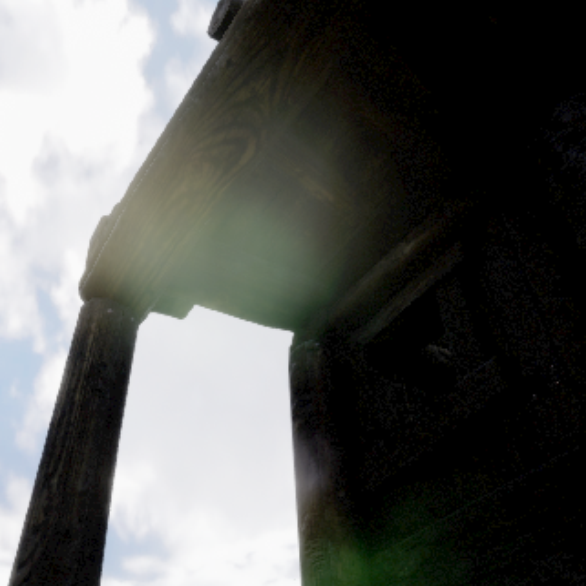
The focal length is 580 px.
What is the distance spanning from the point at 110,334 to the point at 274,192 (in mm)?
1717

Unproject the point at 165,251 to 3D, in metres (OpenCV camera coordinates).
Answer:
(-0.82, -0.25, 3.75)

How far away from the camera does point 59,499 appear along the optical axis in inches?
113

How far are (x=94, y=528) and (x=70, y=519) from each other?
0.14m

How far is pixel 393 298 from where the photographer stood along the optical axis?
4.81 meters

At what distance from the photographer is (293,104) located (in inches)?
130

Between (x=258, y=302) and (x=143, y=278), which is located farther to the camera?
(x=258, y=302)

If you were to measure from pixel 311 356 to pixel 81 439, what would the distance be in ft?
7.80

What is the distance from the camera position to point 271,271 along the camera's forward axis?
5.08 metres

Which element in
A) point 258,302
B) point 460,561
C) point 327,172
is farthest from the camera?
point 258,302

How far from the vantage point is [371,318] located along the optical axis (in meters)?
5.11

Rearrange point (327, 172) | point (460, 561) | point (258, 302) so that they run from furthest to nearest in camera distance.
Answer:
1. point (258, 302)
2. point (327, 172)
3. point (460, 561)

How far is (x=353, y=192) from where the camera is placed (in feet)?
15.2

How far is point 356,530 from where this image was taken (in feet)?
13.0

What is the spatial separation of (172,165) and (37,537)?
2177 mm

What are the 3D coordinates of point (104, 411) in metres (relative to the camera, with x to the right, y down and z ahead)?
(-1.13, 0.71, 3.34)

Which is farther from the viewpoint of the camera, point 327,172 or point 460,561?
point 327,172

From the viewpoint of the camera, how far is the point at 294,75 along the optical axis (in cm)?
317

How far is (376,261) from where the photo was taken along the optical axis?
5.40 meters

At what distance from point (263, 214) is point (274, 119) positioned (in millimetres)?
1475

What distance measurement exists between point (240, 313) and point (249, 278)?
17.5 inches

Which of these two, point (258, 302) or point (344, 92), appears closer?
point (344, 92)

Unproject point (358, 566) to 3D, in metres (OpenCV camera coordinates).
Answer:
(0.45, 1.85, 3.75)
